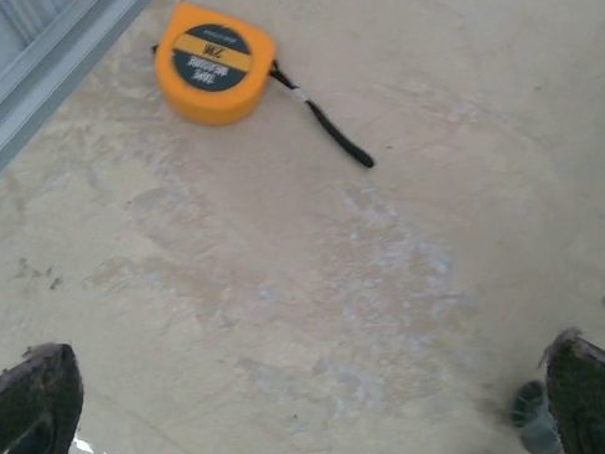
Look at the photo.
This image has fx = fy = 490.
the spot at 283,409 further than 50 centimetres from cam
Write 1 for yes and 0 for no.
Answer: 0
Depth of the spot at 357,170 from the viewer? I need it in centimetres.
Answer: approximately 26.7 centimetres
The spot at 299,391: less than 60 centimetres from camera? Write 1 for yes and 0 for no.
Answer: 1
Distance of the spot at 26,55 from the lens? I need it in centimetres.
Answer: approximately 29.9 centimetres
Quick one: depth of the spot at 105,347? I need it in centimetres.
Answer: approximately 22.9 centimetres
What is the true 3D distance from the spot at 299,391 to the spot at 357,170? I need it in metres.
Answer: approximately 0.118 metres
